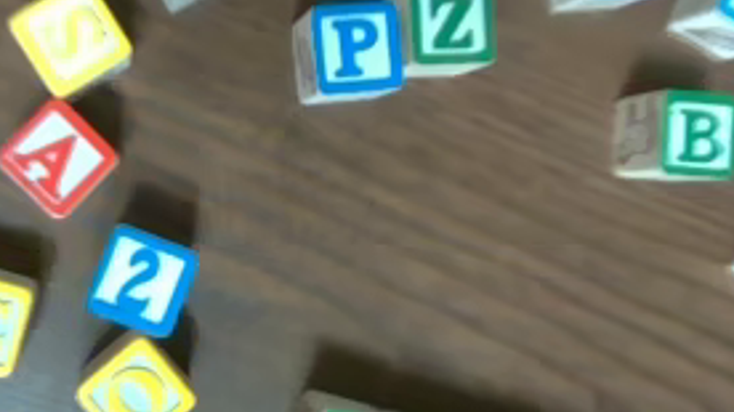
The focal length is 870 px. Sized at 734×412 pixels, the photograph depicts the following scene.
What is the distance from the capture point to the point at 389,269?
331 millimetres

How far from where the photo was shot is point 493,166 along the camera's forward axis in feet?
1.125

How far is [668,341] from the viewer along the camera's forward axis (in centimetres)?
36.5

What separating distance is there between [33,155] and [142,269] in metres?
0.051

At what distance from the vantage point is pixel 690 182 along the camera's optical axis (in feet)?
1.203

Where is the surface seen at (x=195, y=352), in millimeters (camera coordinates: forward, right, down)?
(310, -63, 54)

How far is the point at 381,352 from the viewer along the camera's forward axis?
1.085 ft

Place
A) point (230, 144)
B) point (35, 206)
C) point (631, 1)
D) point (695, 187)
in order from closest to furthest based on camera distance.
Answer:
point (35, 206) → point (230, 144) → point (631, 1) → point (695, 187)

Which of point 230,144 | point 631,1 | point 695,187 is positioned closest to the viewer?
point 230,144

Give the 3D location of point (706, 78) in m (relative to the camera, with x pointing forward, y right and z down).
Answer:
(0.369, 0.130, -0.050)

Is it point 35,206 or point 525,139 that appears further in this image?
point 525,139

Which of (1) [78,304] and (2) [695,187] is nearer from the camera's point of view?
(1) [78,304]

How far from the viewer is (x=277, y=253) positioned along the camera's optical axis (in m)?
0.318

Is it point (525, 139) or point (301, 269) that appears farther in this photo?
point (525, 139)

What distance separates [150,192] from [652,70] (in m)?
0.201

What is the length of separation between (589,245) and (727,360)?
0.246 feet

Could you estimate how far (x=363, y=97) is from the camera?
31.5 centimetres

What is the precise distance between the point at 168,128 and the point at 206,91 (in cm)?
1.9

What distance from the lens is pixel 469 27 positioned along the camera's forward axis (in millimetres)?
307

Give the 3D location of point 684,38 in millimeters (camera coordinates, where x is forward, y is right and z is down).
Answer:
(364, 120, -65)

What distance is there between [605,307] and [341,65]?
146 mm

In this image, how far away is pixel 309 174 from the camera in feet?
1.056

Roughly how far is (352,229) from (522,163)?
0.234ft
